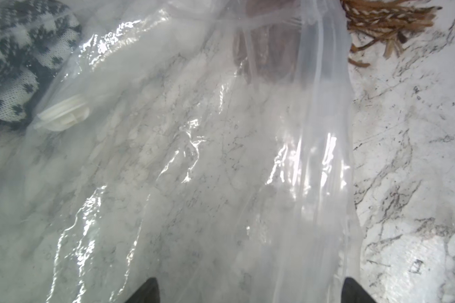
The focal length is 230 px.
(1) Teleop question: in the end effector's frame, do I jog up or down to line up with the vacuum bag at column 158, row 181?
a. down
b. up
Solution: a
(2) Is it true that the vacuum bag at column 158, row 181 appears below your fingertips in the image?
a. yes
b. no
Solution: b
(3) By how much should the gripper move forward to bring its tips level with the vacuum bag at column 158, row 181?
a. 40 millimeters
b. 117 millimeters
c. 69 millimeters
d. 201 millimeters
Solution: b
